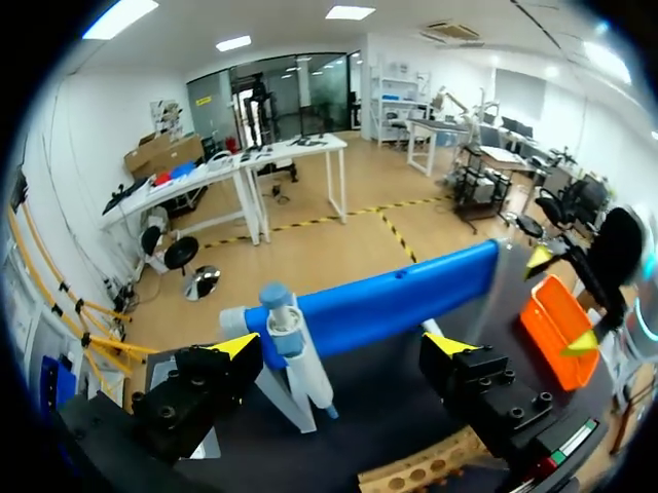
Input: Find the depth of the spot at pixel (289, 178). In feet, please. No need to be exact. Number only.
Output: 9
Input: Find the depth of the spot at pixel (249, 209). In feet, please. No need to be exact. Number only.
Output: 5
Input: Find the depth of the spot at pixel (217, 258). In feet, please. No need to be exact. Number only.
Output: 6
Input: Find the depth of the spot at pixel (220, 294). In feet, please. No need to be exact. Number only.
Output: 5
